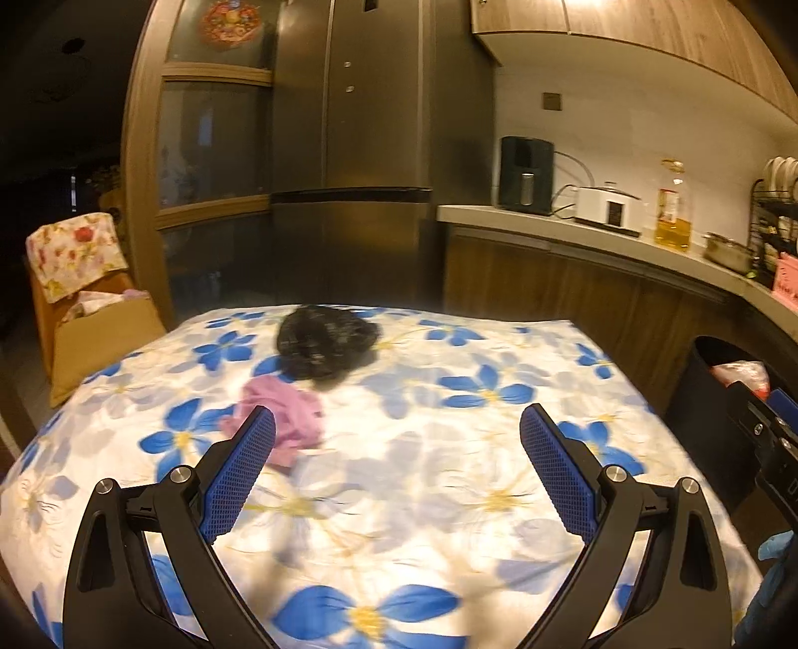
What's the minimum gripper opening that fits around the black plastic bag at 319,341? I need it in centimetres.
10.8cm
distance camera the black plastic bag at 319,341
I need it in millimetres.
301mm
